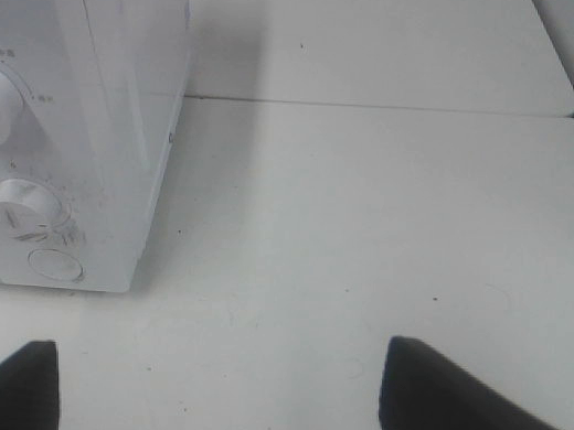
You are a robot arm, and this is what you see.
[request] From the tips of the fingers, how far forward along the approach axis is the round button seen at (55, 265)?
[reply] 0.239 metres
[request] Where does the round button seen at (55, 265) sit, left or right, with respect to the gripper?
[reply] left
